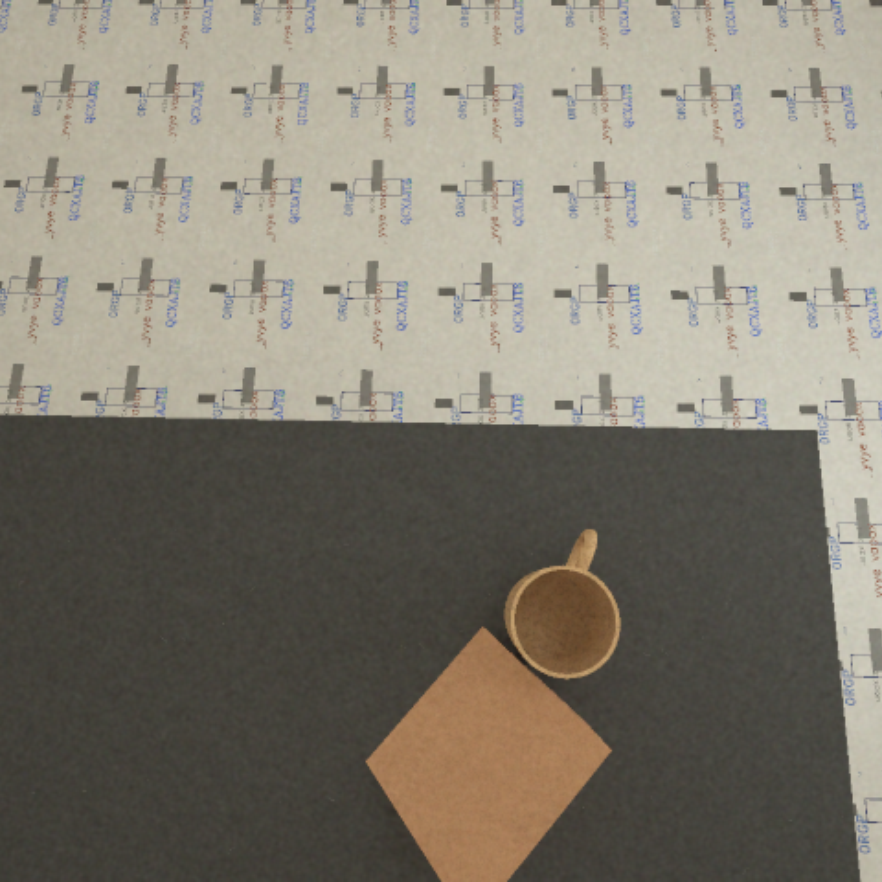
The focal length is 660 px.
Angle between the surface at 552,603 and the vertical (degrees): 90°
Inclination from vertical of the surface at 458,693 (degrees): 49°
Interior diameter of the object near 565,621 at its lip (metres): 0.07 meters
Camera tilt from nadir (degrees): 12°
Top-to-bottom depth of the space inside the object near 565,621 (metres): 0.08 meters
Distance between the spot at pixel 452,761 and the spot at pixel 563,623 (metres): 0.14 meters
